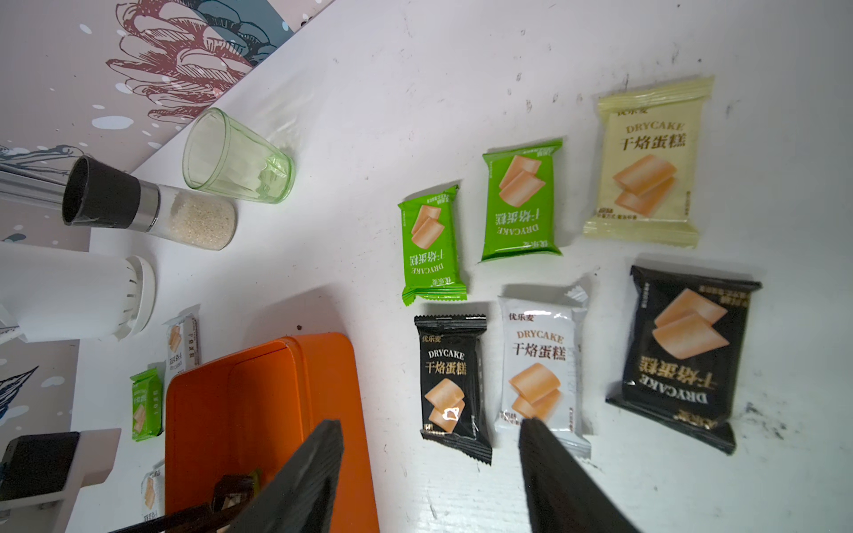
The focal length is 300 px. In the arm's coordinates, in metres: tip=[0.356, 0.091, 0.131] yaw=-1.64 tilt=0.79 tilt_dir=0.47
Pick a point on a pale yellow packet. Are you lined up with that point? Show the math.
Pale yellow packet: at (650, 119)
Going straight down, the gripper lands at: (505, 381)
Offset right in the image: about 0.089 m
Offset up in the image: about 0.143 m
Image right, in the arm's axes = (cos(yaw), sin(yaw)) = (cos(-1.64), sin(-1.64)) = (-0.069, -0.998)
Image up, in the arm's axes = (-sin(yaw), cos(yaw)) = (0.998, -0.069)
Move = offset right * image right + offset up * image up = 0.089 * (-0.069, -0.998) + 0.143 * (0.998, -0.069) = (0.137, -0.099) m
Goal = tip + move = (0.356, 0.091) + (0.137, -0.099) = (0.493, -0.008) m
Distance to move = sqrt(0.137^2 + (-0.099)^2) = 0.169 m
Lined up (within 0.02 m)? 0.169 >= 0.02, so no
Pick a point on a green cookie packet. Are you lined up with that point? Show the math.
Green cookie packet: at (431, 263)
Going straight down, the gripper lands at: (505, 381)
Offset right in the image: about -0.051 m
Offset up in the image: about 0.075 m
Image right, in the arm's axes = (cos(yaw), sin(yaw)) = (cos(-1.64), sin(-1.64)) = (-0.069, -0.998)
Image up, in the arm's axes = (-sin(yaw), cos(yaw)) = (0.998, -0.069)
Move = offset right * image right + offset up * image up = -0.051 * (-0.069, -0.998) + 0.075 * (0.998, -0.069) = (0.078, 0.046) m
Goal = tip + move = (0.356, 0.091) + (0.078, 0.046) = (0.434, 0.137) m
Distance to move = sqrt(0.078^2 + 0.046^2) = 0.091 m
Lined up (within 0.02 m)? 0.091 >= 0.02, so no
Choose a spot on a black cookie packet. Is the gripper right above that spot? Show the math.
Black cookie packet: at (679, 376)
Going straight down, the gripper lands at: (505, 381)
Offset right in the image: about 0.089 m
Offset up in the image: about 0.010 m
Image right, in the arm's axes = (cos(yaw), sin(yaw)) = (cos(-1.64), sin(-1.64)) = (-0.069, -0.998)
Image up, in the arm's axes = (-sin(yaw), cos(yaw)) = (0.998, -0.069)
Move = offset right * image right + offset up * image up = 0.089 * (-0.069, -0.998) + 0.010 * (0.998, -0.069) = (0.004, -0.090) m
Goal = tip + move = (0.356, 0.091) + (0.004, -0.090) = (0.360, 0.001) m
Distance to move = sqrt(0.004^2 + (-0.090)^2) = 0.090 m
Lined up (within 0.02 m)? 0.090 >= 0.02, so no
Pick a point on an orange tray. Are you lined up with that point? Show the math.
Orange tray: at (247, 406)
Going straight down, the gripper lands at: (505, 381)
Offset right in the image: about -0.274 m
Offset up in the image: about -0.048 m
Image right, in the arm's axes = (cos(yaw), sin(yaw)) = (cos(-1.64), sin(-1.64)) = (-0.069, -0.998)
Image up, in the arm's axes = (-sin(yaw), cos(yaw)) = (0.998, -0.069)
Move = offset right * image right + offset up * image up = -0.274 * (-0.069, -0.998) + (-0.048) * (0.998, -0.069) = (-0.029, 0.277) m
Goal = tip + move = (0.356, 0.091) + (-0.029, 0.277) = (0.327, 0.368) m
Distance to move = sqrt((-0.029)^2 + 0.277^2) = 0.279 m
Lined up (within 0.02 m)? 0.279 >= 0.02, so no
